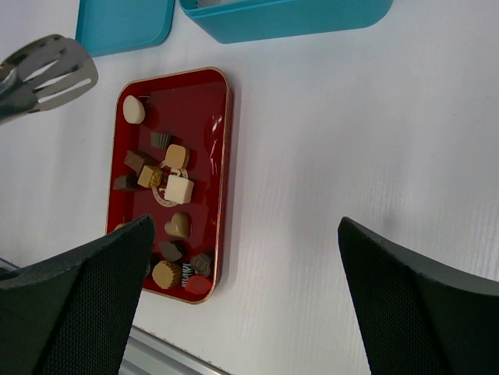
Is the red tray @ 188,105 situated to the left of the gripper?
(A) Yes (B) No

A

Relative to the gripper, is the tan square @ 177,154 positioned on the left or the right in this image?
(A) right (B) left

B

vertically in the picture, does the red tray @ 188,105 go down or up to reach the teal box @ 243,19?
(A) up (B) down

A

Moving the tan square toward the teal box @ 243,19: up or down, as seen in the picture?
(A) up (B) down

A

